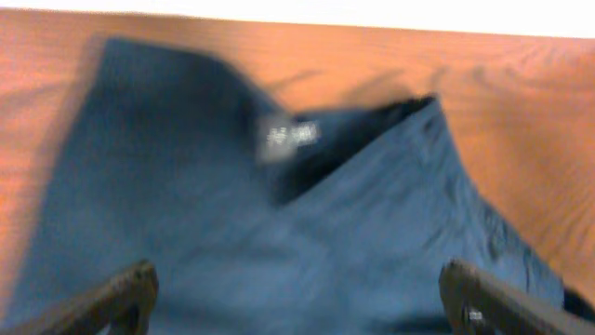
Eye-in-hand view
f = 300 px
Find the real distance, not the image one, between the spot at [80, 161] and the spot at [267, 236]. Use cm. 16.3 cm.
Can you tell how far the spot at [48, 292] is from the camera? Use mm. 209 mm.
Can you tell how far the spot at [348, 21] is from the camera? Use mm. 369 mm.
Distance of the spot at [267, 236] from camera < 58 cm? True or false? True.
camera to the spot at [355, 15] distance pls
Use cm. 36.6 cm.
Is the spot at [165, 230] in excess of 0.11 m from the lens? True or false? True.
